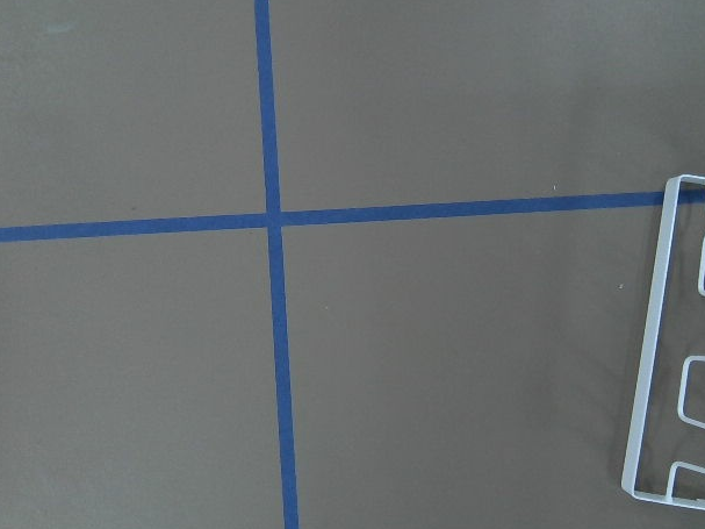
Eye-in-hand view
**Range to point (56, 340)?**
It's roughly 0.38m from the lens.

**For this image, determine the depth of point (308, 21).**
About 0.39m from the camera.

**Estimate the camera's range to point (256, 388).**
Its depth is about 0.38m.

